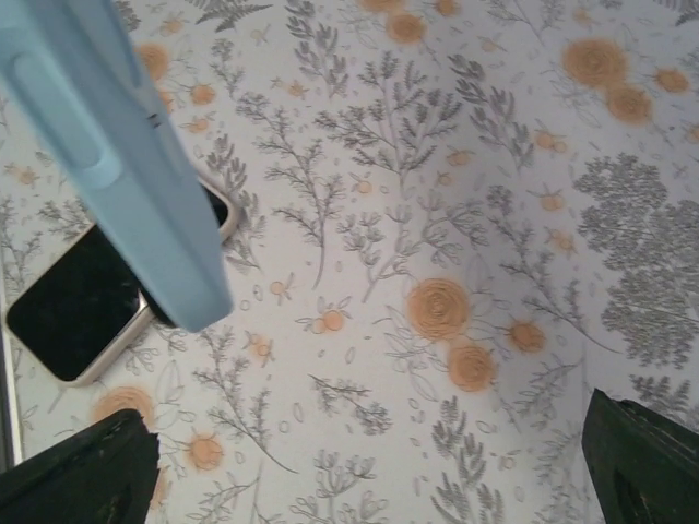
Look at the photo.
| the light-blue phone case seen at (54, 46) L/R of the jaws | left |
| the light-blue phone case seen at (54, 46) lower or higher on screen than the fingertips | higher |
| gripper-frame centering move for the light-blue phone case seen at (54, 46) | left 5.4 cm; up 7.1 cm |
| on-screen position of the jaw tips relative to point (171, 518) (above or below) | above |
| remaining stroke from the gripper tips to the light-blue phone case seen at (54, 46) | 1 centimetre |
